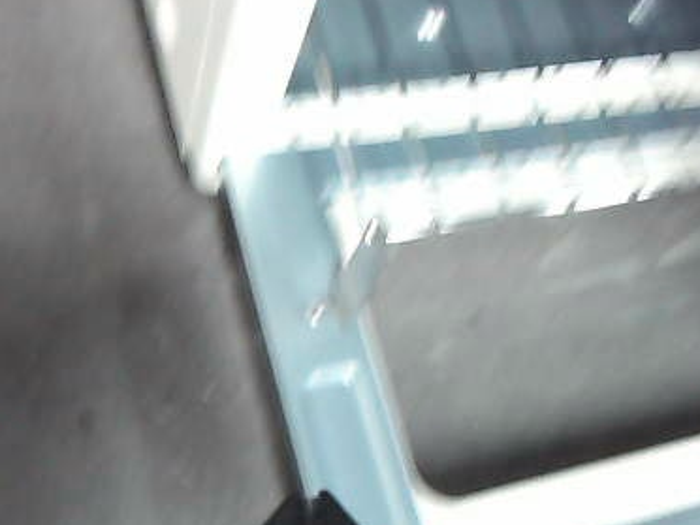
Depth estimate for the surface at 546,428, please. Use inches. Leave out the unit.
13

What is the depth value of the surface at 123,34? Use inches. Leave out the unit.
13

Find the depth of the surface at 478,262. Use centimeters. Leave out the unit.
34

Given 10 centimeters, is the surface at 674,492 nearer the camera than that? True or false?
False

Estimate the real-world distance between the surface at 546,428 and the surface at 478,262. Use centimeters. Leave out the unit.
7

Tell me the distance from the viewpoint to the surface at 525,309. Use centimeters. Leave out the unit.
34

